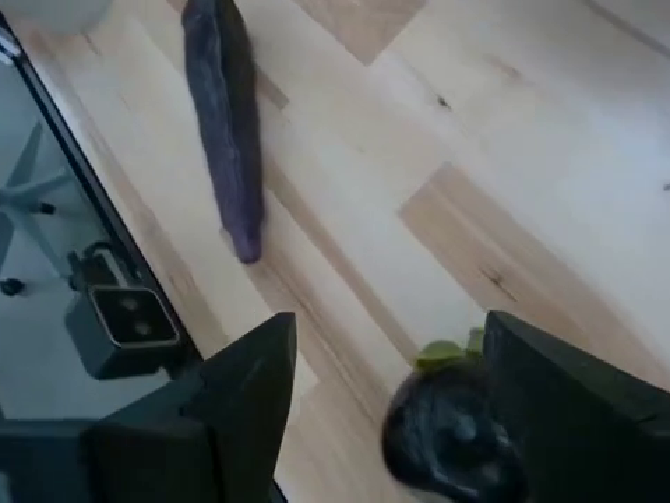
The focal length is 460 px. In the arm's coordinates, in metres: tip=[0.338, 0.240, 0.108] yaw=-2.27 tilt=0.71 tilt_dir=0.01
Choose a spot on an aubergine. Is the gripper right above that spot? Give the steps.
Aubergine: pixel (215, 37)
Going straight down, the gripper lands at: (496, 328)
Gap right in the image ≈ -0.138 m
Gap up in the image ≈ 0.162 m
Image right, in the arm's axes = (cos(yaw), sin(yaw)) = (cos(-2.27), sin(-2.27)) = (-0.644, -0.765)
Image up, in the arm's axes = (-sin(yaw), cos(yaw)) = (0.765, -0.644)
Move = gap right × image right + gap up × image up = -0.138 × (-0.644, -0.765) + 0.162 × (0.765, -0.644) = (0.213, 0.001) m
Goal = tip + move = (0.338, 0.240) + (0.213, 0.001) = (0.551, 0.241) m
Distance to move = √(0.213² + 0.001²) = 0.213 m
Lined up (within 0.02 m)? 0.213 ≥ 0.02, so no
